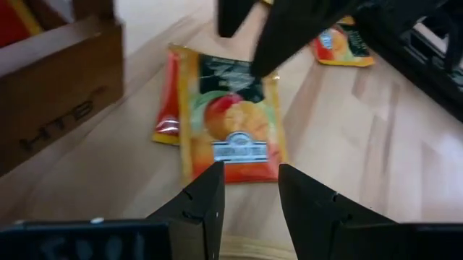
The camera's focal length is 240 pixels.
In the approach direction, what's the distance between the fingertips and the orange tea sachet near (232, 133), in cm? Approximately 2.3 cm.
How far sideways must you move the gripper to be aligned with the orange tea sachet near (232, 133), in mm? My estimate is 11 mm to the left.
